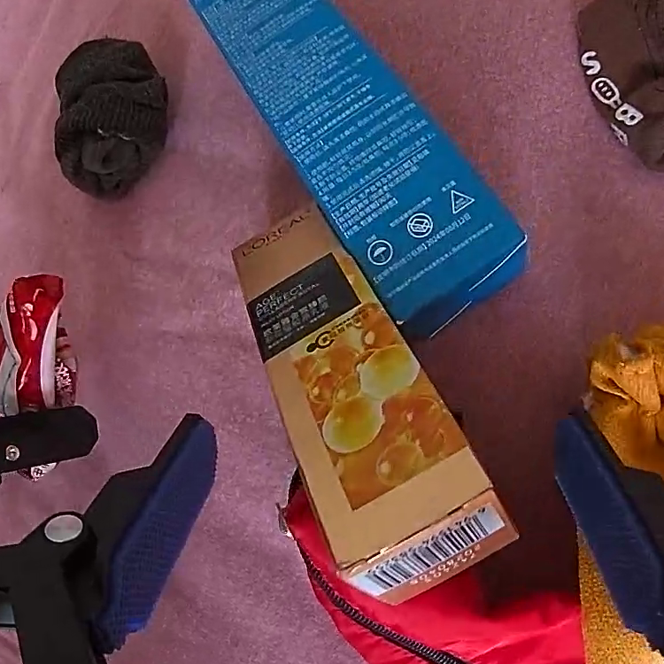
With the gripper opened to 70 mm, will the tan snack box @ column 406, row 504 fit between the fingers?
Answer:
yes
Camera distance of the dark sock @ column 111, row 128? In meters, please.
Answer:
0.212 m
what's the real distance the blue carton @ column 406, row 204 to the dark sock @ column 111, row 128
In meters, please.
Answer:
0.143 m
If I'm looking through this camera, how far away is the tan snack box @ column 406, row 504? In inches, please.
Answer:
3.9 in
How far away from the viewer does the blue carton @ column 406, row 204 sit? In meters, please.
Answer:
0.160 m
